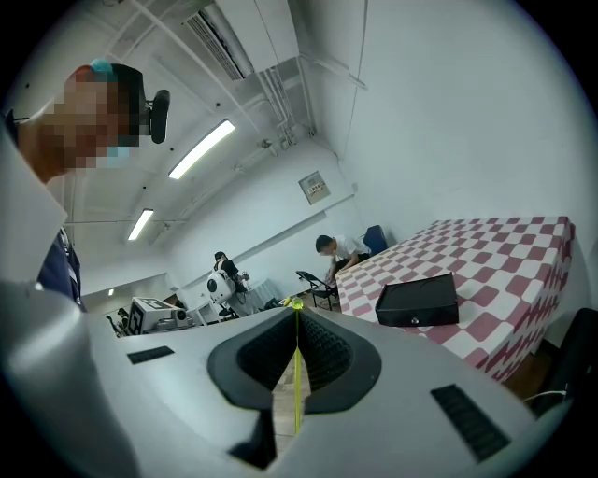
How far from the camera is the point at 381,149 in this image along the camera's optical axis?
1173 mm

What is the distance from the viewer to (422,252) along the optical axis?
0.658m

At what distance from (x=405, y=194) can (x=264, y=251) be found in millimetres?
2767

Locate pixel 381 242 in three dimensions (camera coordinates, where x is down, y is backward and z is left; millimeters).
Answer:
(68, -1883, -1207)

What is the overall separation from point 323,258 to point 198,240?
3249mm

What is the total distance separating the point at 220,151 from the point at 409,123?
2851mm

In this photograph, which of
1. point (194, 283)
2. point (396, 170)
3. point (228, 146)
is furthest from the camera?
point (194, 283)

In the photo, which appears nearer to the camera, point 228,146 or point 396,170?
point 396,170

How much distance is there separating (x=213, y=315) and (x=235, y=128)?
4.548 metres

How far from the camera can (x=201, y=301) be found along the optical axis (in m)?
3.547

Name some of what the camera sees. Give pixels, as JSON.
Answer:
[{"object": "star stick", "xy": [297, 400]}]

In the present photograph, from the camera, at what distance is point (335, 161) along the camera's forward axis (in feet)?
8.509

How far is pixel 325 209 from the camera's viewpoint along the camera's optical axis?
275.0cm

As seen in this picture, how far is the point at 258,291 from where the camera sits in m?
2.355

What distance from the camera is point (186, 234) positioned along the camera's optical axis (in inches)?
133.50

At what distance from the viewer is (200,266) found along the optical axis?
11.135 feet

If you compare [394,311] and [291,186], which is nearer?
[394,311]

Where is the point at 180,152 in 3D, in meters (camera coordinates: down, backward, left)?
(-1.463, -1.787, 2.024)
